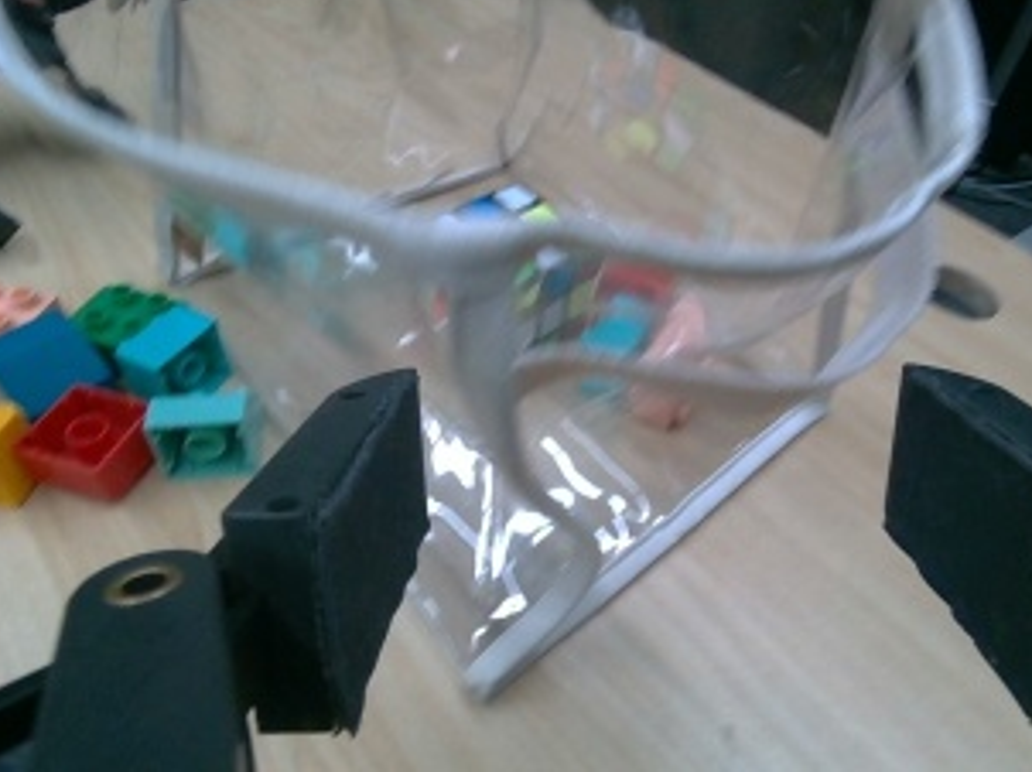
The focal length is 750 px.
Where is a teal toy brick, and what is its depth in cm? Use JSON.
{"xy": [203, 428], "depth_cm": 26.3}
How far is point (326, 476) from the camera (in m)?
0.07
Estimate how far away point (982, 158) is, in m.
2.00
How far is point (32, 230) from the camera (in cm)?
35.9
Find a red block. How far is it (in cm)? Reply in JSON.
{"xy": [83, 452], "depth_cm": 25.6}
